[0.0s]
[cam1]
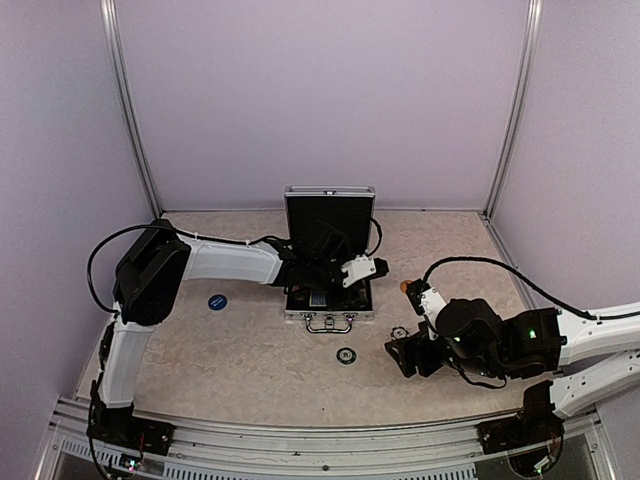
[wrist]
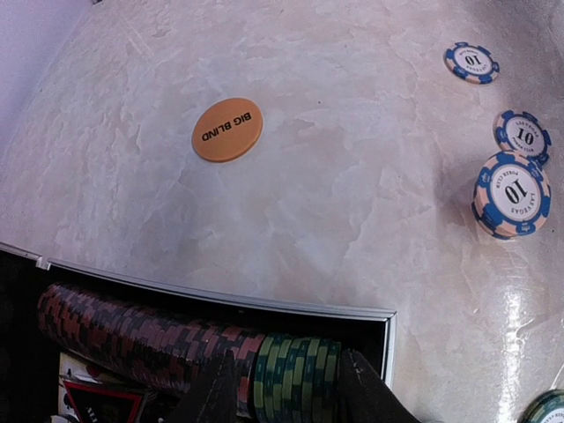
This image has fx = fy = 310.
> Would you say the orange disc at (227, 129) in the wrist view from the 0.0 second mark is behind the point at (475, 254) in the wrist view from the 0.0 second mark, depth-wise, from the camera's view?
Yes
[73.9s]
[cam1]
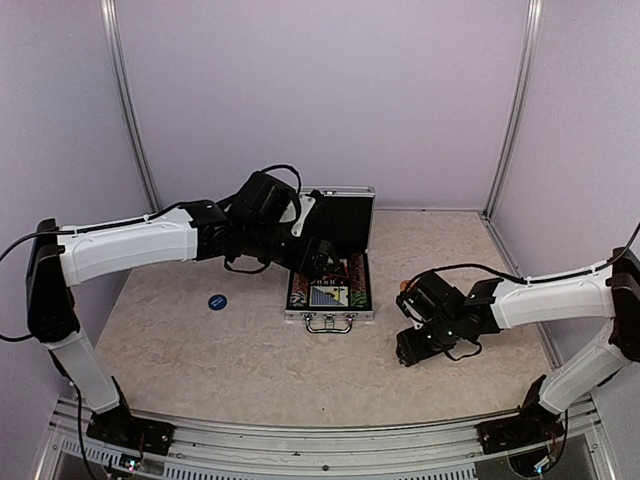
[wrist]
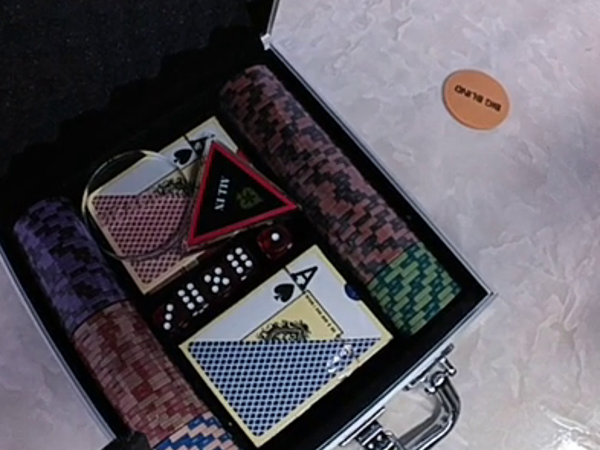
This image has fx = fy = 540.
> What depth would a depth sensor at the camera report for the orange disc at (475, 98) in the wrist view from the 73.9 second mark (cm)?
35.5
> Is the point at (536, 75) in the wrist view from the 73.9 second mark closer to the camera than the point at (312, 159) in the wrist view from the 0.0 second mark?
No
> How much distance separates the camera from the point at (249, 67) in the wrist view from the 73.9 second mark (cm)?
30.2
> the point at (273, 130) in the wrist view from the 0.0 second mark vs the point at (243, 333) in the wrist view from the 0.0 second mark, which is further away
point at (273, 130) in the wrist view from the 0.0 second mark
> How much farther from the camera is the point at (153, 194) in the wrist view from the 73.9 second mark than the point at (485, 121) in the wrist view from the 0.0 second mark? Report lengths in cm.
13.0
